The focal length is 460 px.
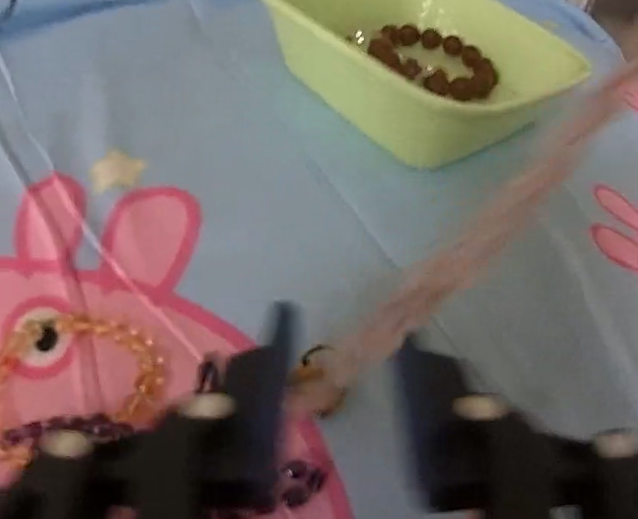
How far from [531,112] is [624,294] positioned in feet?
0.378

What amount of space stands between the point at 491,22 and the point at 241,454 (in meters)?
0.331

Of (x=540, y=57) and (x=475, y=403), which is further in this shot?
(x=540, y=57)

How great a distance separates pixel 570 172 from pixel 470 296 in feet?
0.431

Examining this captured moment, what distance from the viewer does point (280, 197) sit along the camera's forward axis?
0.205m

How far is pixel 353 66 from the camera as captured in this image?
20.5 cm

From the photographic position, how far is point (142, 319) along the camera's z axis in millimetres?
159

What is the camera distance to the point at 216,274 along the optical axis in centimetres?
17.6

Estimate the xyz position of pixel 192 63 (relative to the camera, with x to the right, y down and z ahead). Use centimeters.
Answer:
(-8.0, -12.0, 26.1)

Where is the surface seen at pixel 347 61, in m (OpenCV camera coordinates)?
(0.013, -0.094, 0.206)

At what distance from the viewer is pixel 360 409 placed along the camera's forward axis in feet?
0.501

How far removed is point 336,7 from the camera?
0.284 m

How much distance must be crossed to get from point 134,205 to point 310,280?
0.273 feet

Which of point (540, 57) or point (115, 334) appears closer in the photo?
point (115, 334)

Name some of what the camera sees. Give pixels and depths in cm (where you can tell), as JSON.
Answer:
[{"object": "cloth", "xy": [220, 158], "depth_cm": 21.4}, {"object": "brown bead bracelet", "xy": [434, 64]}, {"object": "pink strand", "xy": [483, 247]}, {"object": "green tray", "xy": [425, 143], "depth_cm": 21.2}, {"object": "amber chain", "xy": [70, 360]}]

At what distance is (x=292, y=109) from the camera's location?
0.247 m

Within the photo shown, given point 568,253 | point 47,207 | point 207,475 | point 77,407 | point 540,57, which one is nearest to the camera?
point 207,475

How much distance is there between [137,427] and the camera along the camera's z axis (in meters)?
0.136
